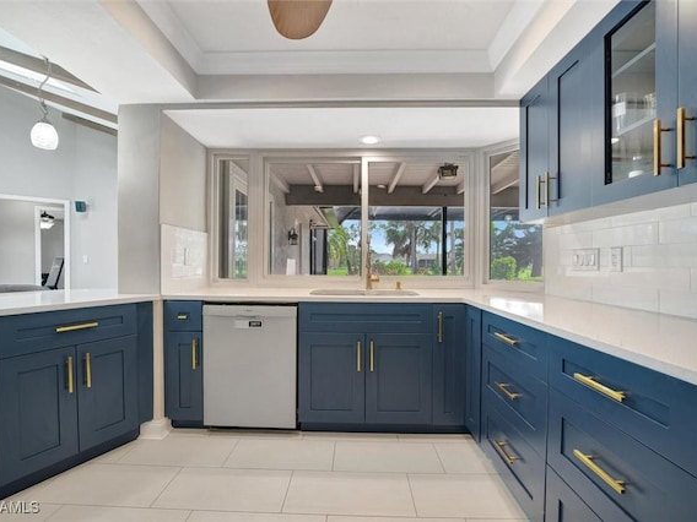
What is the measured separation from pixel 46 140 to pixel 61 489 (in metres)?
2.90

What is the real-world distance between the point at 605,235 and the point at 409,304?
1.12m

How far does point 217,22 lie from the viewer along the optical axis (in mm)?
1934

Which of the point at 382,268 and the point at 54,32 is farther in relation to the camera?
the point at 382,268

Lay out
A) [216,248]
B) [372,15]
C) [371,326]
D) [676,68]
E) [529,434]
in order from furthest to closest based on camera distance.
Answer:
[216,248] > [371,326] > [372,15] > [529,434] > [676,68]

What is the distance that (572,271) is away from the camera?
2.17 m

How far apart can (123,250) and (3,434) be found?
1130 millimetres

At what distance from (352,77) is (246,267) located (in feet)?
5.65

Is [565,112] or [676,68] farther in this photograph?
[565,112]

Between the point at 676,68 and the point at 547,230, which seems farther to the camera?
the point at 547,230

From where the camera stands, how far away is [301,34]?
127cm

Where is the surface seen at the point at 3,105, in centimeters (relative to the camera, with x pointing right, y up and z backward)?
(-508, 228, -533)

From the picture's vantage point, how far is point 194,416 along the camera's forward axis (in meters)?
2.36

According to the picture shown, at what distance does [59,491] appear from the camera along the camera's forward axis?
175 centimetres

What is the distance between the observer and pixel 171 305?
2378 mm

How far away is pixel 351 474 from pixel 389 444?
1.37 feet

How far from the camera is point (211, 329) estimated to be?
2356 millimetres

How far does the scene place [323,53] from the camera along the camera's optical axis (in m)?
2.18

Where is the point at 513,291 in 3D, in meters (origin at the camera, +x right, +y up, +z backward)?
(1.25, -0.23, -2.77)

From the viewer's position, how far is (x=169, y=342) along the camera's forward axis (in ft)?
7.80

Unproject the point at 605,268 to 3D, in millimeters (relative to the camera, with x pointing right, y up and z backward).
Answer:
(1317, -42, -1871)

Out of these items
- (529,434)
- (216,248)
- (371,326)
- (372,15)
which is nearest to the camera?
(529,434)

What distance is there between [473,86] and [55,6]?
6.83 feet
